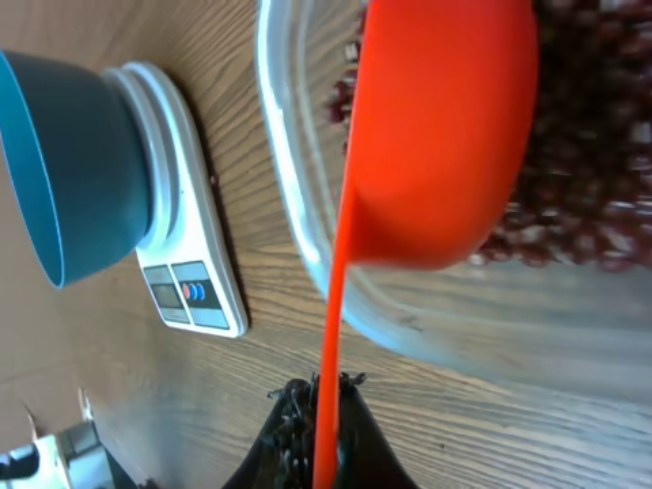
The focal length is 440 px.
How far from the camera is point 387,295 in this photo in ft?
0.70

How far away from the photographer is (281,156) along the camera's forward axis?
0.426 ft

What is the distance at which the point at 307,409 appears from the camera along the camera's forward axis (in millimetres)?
77

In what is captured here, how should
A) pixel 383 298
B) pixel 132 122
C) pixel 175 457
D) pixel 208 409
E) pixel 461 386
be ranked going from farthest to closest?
pixel 175 457
pixel 208 409
pixel 132 122
pixel 383 298
pixel 461 386

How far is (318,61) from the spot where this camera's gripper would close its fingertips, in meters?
0.09

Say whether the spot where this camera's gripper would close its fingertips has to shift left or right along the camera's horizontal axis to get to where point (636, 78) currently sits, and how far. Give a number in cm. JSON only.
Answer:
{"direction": "right", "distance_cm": 7.0}

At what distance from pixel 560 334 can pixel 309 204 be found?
0.10 metres

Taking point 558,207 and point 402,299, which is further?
point 402,299

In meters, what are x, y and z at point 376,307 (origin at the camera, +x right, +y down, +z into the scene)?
(0.014, 0.017, 0.120)

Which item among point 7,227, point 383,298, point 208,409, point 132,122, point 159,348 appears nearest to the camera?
point 383,298

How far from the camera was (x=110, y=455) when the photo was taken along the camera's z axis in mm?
945

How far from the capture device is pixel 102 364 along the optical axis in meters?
0.79

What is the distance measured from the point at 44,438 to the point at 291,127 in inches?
46.55

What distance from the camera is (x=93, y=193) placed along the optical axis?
26.8 cm

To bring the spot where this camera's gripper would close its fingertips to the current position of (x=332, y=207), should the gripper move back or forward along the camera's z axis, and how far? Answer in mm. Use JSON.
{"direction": "forward", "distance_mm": 38}

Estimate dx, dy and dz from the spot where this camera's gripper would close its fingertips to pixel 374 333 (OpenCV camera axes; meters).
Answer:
(0.012, -0.011, 0.021)

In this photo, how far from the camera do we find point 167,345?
488 mm

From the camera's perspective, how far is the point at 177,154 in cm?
30.3

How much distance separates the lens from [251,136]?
273mm

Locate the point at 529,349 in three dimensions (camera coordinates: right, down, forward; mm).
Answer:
(77, 40, 165)

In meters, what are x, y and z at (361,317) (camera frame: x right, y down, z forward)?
(0.010, 0.020, 0.119)

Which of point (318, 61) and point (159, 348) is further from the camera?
point (159, 348)

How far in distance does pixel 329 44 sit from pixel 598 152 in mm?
79

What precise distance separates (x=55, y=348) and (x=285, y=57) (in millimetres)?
1120

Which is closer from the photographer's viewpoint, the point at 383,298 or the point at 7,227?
the point at 383,298

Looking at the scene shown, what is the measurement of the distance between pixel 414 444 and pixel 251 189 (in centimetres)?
17.8

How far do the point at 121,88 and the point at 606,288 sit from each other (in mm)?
305
